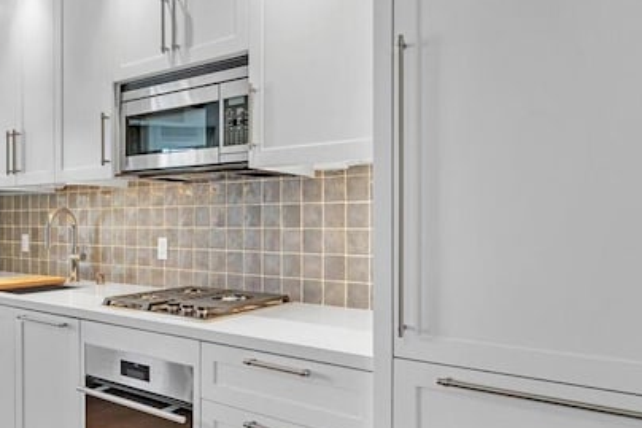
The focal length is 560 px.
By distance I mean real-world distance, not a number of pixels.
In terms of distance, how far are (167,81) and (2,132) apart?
4.15ft

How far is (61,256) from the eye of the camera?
319cm

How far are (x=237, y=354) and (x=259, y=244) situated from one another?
79cm

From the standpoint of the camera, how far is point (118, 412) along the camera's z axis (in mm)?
1982

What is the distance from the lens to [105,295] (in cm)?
254

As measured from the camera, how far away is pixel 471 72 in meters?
1.27

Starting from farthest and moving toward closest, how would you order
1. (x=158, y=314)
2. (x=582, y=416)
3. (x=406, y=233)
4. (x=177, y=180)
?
1. (x=177, y=180)
2. (x=158, y=314)
3. (x=406, y=233)
4. (x=582, y=416)

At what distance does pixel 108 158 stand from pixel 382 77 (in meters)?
1.49

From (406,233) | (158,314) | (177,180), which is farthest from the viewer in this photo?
(177,180)

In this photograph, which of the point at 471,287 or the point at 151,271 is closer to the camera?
the point at 471,287

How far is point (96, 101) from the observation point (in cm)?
247

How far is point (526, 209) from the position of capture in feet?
3.94

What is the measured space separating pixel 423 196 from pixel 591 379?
1.69ft

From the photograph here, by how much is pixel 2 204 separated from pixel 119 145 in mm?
1687

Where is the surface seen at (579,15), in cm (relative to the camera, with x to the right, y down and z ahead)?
(51, -39, 115)

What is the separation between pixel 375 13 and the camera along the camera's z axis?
4.59ft

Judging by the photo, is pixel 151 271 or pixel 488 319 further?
pixel 151 271

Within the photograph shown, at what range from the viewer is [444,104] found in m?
1.31

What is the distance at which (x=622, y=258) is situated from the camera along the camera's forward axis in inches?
43.3

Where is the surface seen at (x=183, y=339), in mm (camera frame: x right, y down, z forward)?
(-444, 406, 1797)

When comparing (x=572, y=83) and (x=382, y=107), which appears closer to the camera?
(x=572, y=83)

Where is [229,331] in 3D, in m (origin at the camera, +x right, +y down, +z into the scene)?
(-0.28, 0.36, 1.70)

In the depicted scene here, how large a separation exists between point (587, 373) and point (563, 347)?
0.21 ft
